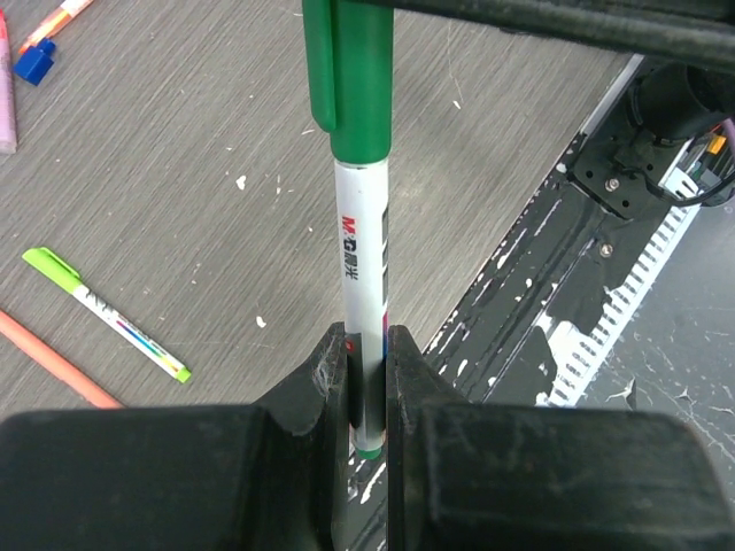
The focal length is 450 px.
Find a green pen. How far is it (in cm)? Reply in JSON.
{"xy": [41, 257], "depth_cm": 30.9}
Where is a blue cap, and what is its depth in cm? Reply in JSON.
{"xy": [35, 63], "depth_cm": 31.4}
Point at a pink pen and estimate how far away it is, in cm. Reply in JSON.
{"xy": [8, 142], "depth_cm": 31.1}
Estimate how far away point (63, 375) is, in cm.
30.8
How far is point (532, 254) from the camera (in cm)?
37.0
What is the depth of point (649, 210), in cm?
38.5
